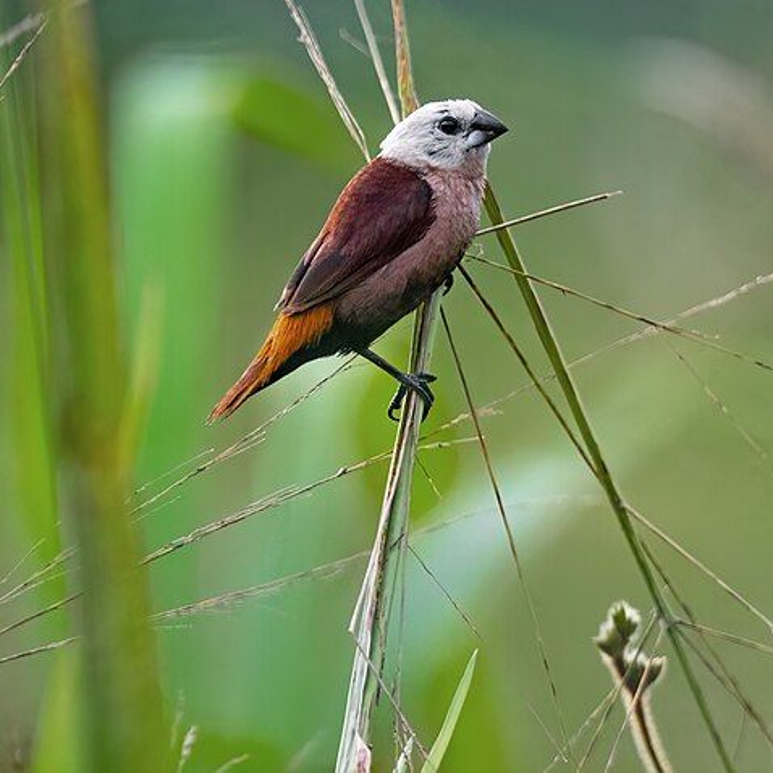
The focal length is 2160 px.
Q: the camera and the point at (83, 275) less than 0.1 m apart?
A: no
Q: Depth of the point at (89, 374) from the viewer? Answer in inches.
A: I'd say 12.8 in.
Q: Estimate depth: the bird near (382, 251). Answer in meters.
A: About 0.542 m.
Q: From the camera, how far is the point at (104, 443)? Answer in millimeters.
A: It's 328 mm away.
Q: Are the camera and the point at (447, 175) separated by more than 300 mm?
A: yes
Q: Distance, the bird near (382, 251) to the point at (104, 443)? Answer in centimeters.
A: My estimate is 21.8 cm.
